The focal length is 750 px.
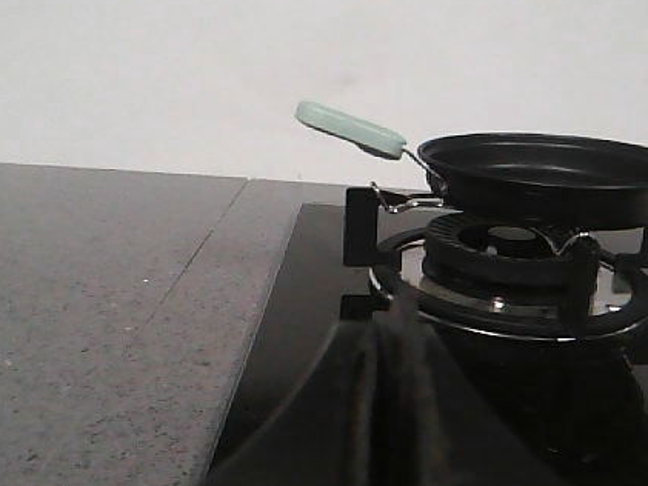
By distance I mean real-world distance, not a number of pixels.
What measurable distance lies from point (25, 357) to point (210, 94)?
39.8cm

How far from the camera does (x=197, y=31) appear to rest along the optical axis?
0.70m

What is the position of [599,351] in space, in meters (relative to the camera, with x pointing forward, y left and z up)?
(0.391, -0.145, -0.057)

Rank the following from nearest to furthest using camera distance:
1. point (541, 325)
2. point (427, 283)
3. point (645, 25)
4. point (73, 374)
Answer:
1. point (73, 374)
2. point (541, 325)
3. point (427, 283)
4. point (645, 25)

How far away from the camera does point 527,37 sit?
2.261ft

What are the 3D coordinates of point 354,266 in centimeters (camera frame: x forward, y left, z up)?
(46.5, -1.9, -1.5)

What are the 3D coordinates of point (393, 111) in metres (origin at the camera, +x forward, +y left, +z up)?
(0.720, -0.067, 0.127)

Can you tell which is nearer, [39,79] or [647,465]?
[647,465]

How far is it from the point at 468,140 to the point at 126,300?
24.5 centimetres

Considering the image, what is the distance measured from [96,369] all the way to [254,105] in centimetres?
40.7

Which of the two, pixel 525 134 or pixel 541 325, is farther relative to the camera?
pixel 525 134

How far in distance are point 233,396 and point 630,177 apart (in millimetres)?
297

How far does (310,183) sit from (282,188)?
1.30 inches

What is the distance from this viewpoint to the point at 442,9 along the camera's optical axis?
0.69m

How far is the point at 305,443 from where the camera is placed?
0.08 m

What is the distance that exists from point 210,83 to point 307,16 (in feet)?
0.37

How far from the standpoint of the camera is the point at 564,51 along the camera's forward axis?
692 mm

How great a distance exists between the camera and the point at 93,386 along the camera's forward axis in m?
0.35

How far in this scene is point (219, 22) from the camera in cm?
70.0

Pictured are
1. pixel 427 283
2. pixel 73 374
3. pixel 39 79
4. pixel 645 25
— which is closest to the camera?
pixel 73 374

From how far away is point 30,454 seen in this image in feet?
1.00

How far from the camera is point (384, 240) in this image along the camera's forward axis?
50.3 centimetres

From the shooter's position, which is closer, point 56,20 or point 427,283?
point 427,283
